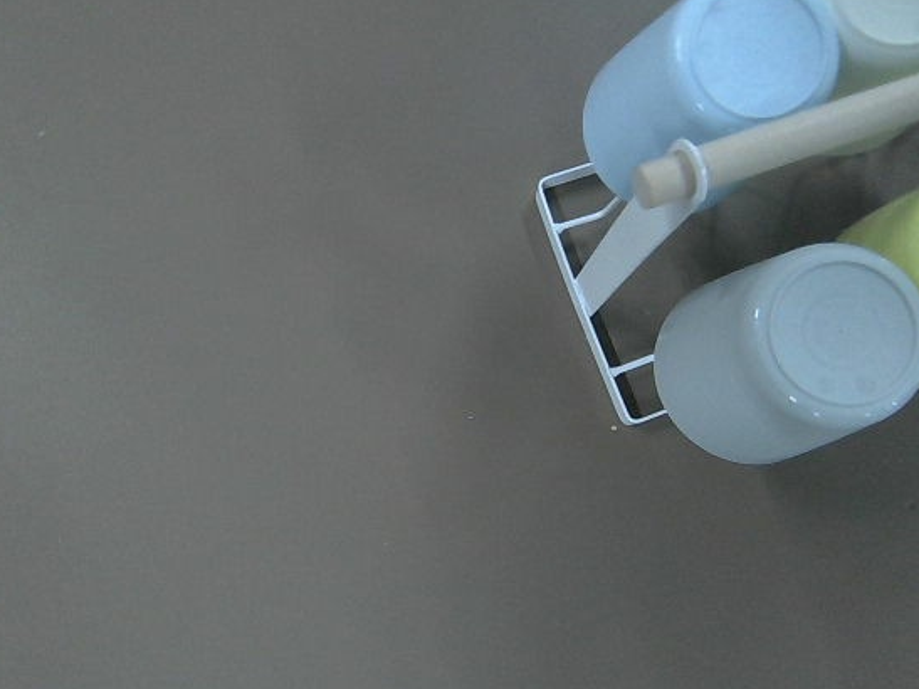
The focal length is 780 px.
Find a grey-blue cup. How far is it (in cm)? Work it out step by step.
Pixel: (788, 355)
Edge pixels: (754, 263), (832, 442)
Apparent size = √((832 − 754)² + (442 − 263)²) = 195 px
True size ≈ 6.2 cm
Distance = focal length × true size ÷ apparent size = 780 × 6.2 ÷ 195 = 24.8 cm
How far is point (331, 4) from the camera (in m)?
0.425
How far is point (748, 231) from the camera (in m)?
0.404
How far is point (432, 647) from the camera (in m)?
0.371
